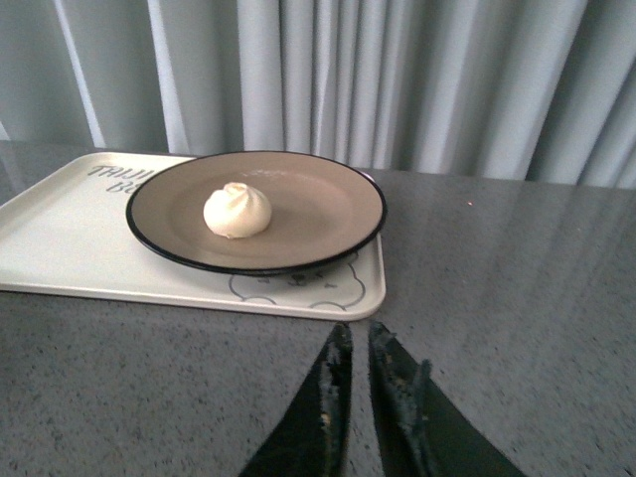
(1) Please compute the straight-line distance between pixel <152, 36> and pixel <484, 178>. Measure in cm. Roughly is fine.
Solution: Around 51 cm.
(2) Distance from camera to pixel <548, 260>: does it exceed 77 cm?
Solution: No.
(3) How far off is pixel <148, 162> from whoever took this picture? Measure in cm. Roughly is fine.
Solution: Around 54 cm.
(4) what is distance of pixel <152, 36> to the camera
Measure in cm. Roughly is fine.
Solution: Around 53 cm.
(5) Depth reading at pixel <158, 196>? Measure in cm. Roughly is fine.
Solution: Around 37 cm.
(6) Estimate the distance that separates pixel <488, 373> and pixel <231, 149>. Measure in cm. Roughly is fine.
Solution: Around 49 cm.
